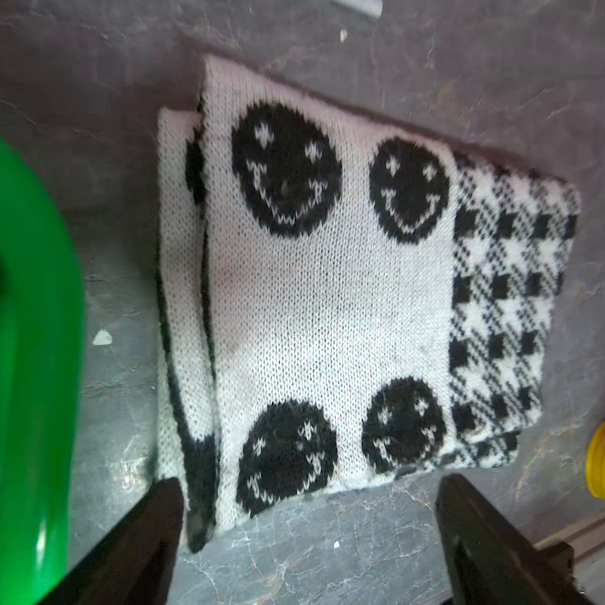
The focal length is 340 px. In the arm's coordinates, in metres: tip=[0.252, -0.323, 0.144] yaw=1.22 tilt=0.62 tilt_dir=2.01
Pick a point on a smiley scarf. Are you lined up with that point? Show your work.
Smiley scarf: at (327, 293)
Going straight down, the gripper lands at: (240, 404)
Offset right in the image ≈ 0.053 m
Offset up in the image ≈ 0.049 m
Image right, in the arm's axes = (cos(yaw), sin(yaw)) = (cos(1.22), sin(1.22)) = (0.344, 0.939)
Image up, in the arm's axes = (-sin(yaw), cos(yaw)) = (-0.939, 0.344)
Move = offset right · image right + offset up · image up = 0.053 · (0.344, 0.939) + 0.049 · (-0.939, 0.344) = (-0.028, 0.067) m
Goal = tip + move = (0.252, -0.323) + (-0.028, 0.067) = (0.224, -0.256) m
Distance to move = √((-0.028)² + 0.067²) = 0.073 m
Lined up (within 0.02 m)? 0.073 ≥ 0.02, so no
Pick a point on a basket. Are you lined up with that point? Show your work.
Basket: at (40, 313)
Going straight down, the gripper lands at: (240, 404)
Offset right in the image ≈ -0.066 m
Offset up in the image ≈ 0.047 m
Image right, in the arm's axes = (cos(yaw), sin(yaw)) = (cos(1.22), sin(1.22)) = (0.344, 0.939)
Image up, in the arm's axes = (-sin(yaw), cos(yaw)) = (-0.939, 0.344)
Move = offset right · image right + offset up · image up = -0.066 · (0.344, 0.939) + 0.047 · (-0.939, 0.344) = (-0.067, -0.046) m
Goal = tip + move = (0.252, -0.323) + (-0.067, -0.046) = (0.185, -0.369) m
Distance to move = √((-0.067)² + (-0.046)²) = 0.081 m
Lined up (within 0.02 m)? 0.081 ≥ 0.02, so no
